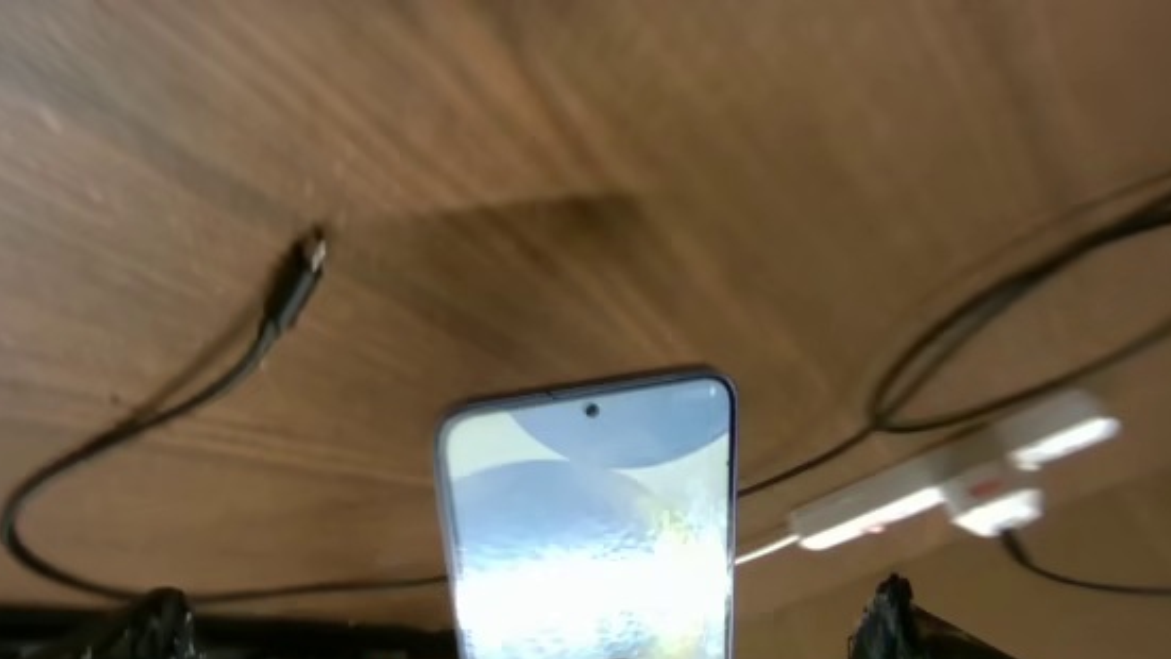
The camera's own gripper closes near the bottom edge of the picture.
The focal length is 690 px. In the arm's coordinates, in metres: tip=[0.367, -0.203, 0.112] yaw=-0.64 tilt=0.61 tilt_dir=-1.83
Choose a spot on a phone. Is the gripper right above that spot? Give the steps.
Phone: pixel (585, 468)
Spot straight below the gripper: (405, 95)
Error right in the image ≈ 0.024 m
Error up in the image ≈ -0.053 m
Image right, in the arm's axes = (cos(yaw), sin(yaw)) = (cos(-0.64), sin(-0.64)) = (0.802, -0.597)
Image up, in the arm's axes = (-sin(yaw), cos(yaw)) = (0.597, 0.802)
Move = error right · image right + error up · image up = 0.024 · (0.802, -0.597) + (-0.053) · (0.597, 0.802) = (-0.012, -0.057) m
Goal = tip + move = (0.367, -0.203) + (-0.012, -0.057) = (0.355, -0.260) m
Distance to move = √((-0.012)² + (-0.057)²) = 0.058 m
Lined up (within 0.02 m)? 0.058 ≥ 0.02, so no
